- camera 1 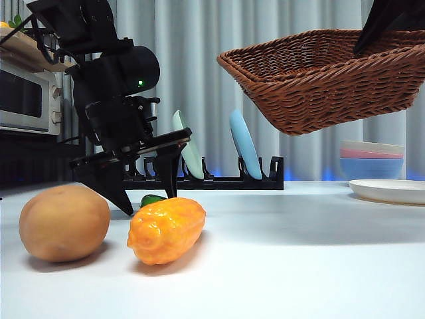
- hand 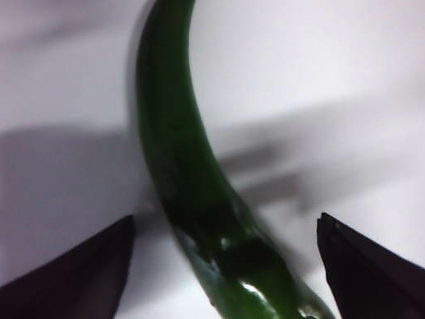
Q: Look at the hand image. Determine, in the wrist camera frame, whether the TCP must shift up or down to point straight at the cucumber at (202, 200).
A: up
